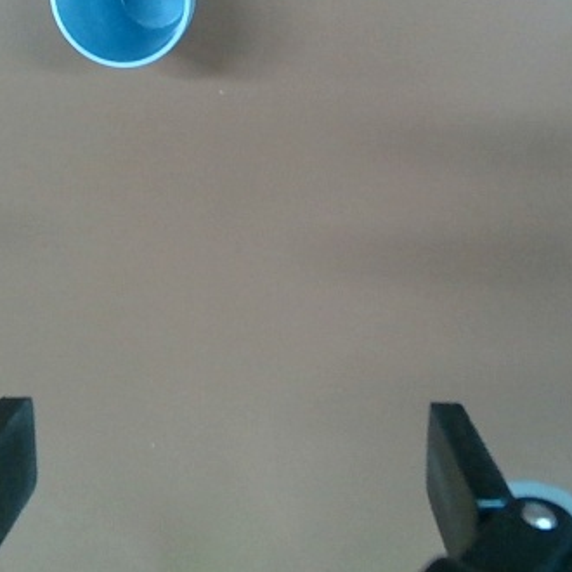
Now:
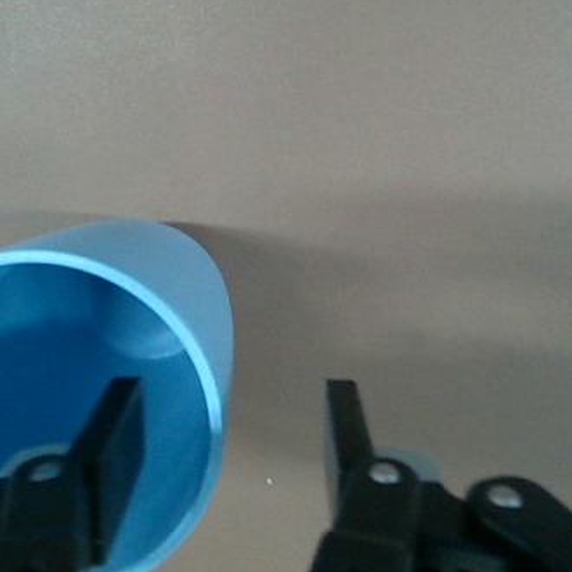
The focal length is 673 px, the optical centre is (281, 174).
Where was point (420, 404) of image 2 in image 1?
[297, 45]
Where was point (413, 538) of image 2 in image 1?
on the gripper
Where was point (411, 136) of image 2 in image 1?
out of view
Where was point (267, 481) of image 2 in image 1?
[221, 92]
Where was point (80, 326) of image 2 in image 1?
[119, 6]
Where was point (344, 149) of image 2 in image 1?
out of view
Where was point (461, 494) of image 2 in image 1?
on the gripper
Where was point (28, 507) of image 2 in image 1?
on the gripper
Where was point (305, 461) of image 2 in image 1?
[240, 80]
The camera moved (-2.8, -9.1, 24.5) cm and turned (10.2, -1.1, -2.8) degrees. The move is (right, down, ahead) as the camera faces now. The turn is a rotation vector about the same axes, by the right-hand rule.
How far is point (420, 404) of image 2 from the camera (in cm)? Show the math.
Match in image 1: (297, 45)
Lens distortion: small
Corrected for the turn = (297, 45) rotated by (-10.2, 1.1, 2.8) degrees = (313, 167)
Shift in y = 167 - 404 = -237 px
Pixels from centre = 167 - 174 = -7 px
Depth = (focal length * move down - pixels from centre * move ahead) / shift = (673 * (-9.1) - (-7) * 24.5) / (-237) = (-6124.3 - (-171.5)) / (-237) = -5952.8 / (-237) = 25.1 cm
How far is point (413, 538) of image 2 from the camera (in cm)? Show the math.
Match in image 1: it moves with the camera, so can't triangulate
Depth by eye: about 9.7 cm
